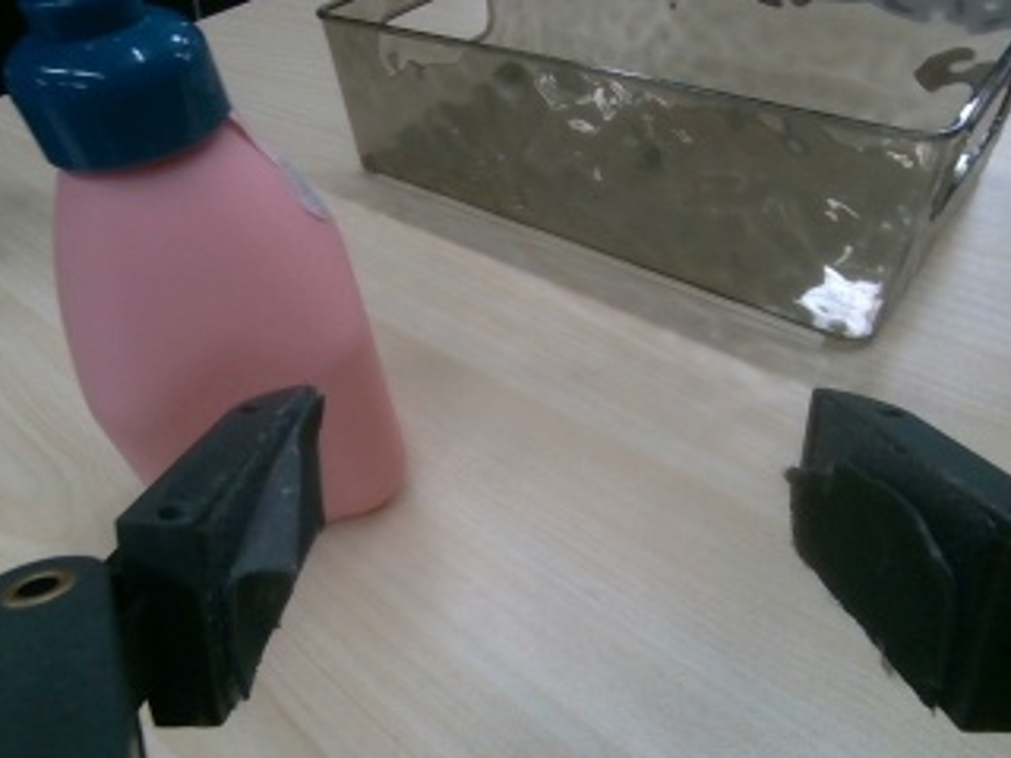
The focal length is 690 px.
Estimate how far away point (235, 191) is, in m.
0.141
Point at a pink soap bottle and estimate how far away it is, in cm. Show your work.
Pixel: (210, 298)
Edges: (60, 294), (327, 217)
Size in pixels = sqrt((327 - 60)**2 + (294 - 217)**2) = 278 px
Real size ~ 5.9 cm
Depth = focal length * real size / size in pixels = 690 * 5.9 / 278 = 14.6 cm
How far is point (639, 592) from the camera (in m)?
0.180
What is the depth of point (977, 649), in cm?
6.8
